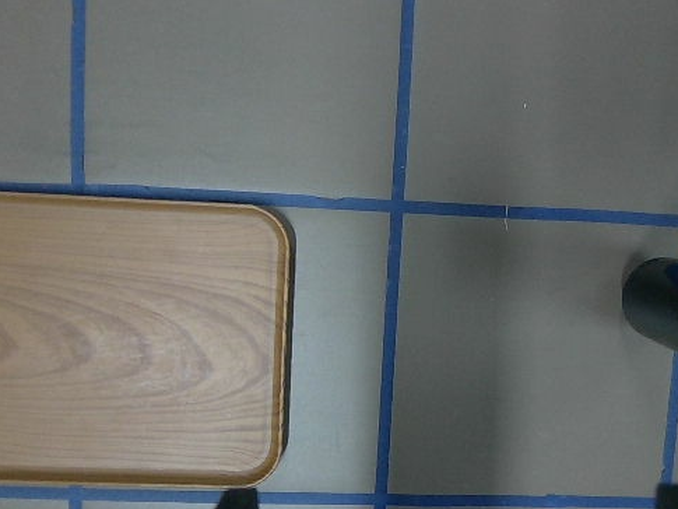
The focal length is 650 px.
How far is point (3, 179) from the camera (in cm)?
48.6
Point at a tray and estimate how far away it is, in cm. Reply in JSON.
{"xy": [120, 326], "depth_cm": 50.1}
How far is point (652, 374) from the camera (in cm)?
53.9
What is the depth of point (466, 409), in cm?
53.0
